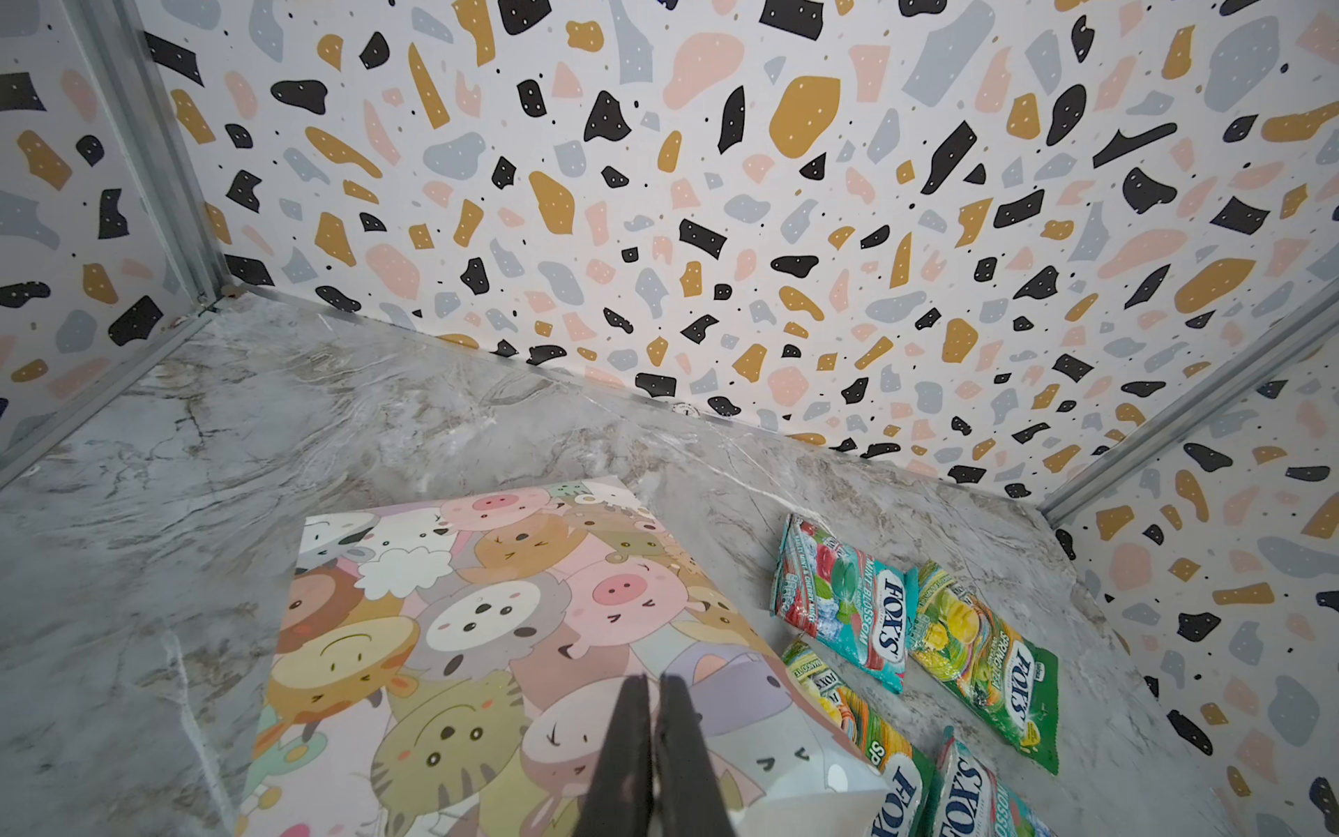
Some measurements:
<question>Could you tell me whether the teal packet at column 844, row 597 would fit into a gap 400 mm wide? True or false?</question>
<answer>true</answer>
<question>The green packet at column 1001, row 672 is how far from the camera in millimetres?</question>
<answer>469 mm</answer>
